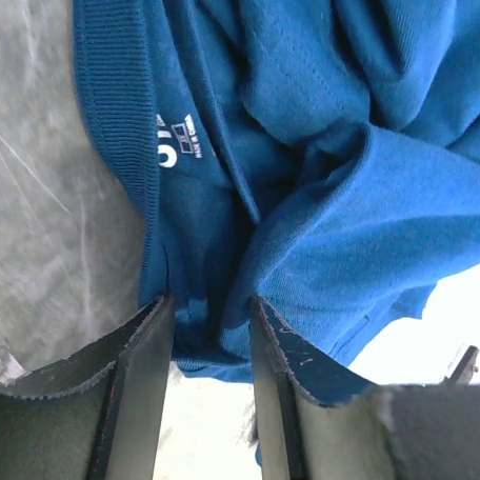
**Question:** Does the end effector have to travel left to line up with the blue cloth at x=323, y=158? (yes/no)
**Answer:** No.

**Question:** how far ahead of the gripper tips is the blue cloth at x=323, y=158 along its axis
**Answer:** Around 0.028 metres.

